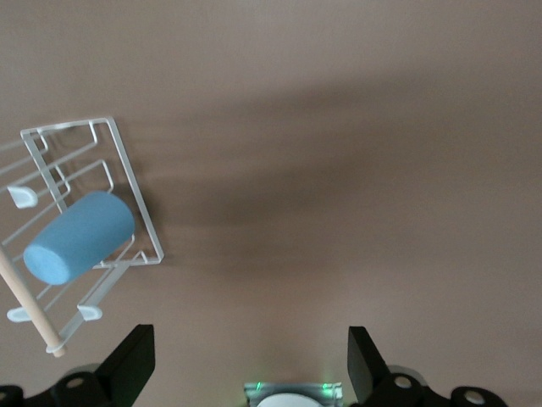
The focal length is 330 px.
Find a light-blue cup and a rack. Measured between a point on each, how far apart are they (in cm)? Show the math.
Light-blue cup: pixel (95, 226), depth ~ 38.2 cm
Rack: pixel (76, 158), depth ~ 45.7 cm
Gap across the image ~ 11.3 cm
Depth gap = 45.7 - 38.2 = 7.5 cm
Straight-line distance = sqrt(gap across the image**2 + depth gap**2) = sqrt(11.3**2 + 7.5**2) = 13.6 cm
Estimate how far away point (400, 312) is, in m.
0.526
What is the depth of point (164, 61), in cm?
38.5
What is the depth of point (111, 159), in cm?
45.3
